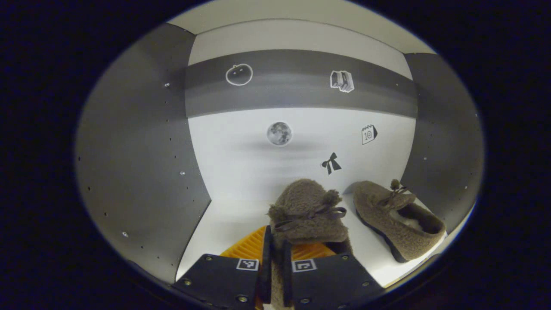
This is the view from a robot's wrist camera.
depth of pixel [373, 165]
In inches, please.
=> about 10.5 in
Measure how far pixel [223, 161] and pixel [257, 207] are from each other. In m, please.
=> about 0.128 m
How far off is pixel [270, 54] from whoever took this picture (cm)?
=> about 17.4 cm
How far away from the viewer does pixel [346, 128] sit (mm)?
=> about 234 mm
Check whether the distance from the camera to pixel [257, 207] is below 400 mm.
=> yes
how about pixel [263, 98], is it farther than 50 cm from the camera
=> no
